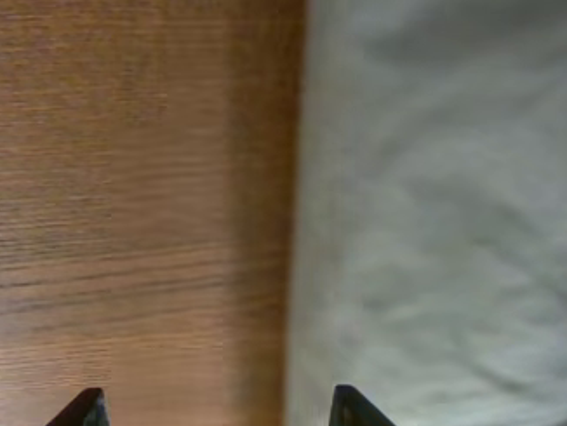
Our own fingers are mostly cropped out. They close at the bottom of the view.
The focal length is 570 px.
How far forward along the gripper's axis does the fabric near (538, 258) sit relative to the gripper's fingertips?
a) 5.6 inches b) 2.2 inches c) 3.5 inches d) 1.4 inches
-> a
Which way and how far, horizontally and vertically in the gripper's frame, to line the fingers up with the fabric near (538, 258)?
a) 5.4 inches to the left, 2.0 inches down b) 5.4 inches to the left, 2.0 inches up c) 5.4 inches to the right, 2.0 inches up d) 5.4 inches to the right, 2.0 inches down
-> d
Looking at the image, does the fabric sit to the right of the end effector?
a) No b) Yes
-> b
